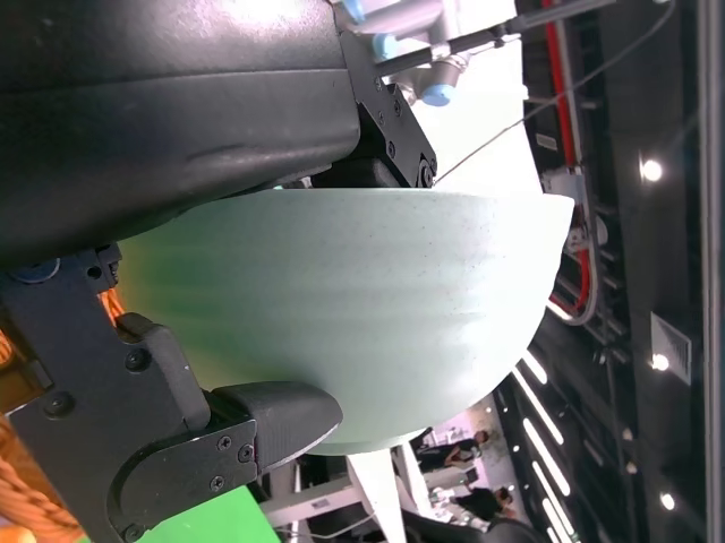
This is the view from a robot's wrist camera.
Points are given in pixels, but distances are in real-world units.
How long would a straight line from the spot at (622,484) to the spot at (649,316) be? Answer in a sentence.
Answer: The segment joining the spot at (622,484) and the spot at (649,316) has a length of 2.17 m.
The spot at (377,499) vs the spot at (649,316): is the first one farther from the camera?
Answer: no
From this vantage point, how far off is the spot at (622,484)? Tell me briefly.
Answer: The camera depth at the spot at (622,484) is 4.70 m.
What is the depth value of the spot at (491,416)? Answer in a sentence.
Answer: The spot at (491,416) has a depth from the camera of 5.79 m.
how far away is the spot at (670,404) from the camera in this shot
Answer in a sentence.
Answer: The spot at (670,404) lies at roughly 3.82 m from the camera.
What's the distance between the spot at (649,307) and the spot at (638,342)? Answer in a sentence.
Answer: Going straight from the spot at (649,307) to the spot at (638,342) covers 0.43 m.
